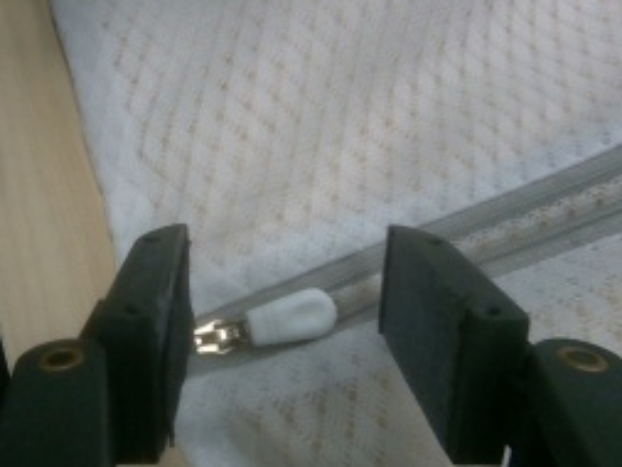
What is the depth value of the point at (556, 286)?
Somewhere near 12.9 centimeters.
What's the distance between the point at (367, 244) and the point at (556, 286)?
Around 4.3 centimeters.
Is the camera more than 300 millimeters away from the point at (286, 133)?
no
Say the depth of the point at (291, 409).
Roughly 11.7 centimeters.
